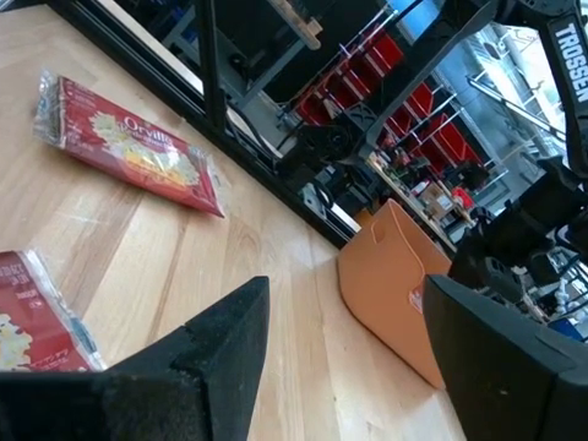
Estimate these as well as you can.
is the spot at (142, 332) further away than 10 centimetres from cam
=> Yes.
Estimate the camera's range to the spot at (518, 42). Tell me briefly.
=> I'd estimate 417.3 centimetres.
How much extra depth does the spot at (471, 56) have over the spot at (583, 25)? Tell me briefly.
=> Around 384.8 centimetres deeper.
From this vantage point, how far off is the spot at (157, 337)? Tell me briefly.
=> I'd say 25.9 centimetres.
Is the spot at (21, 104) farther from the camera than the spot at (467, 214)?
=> No.
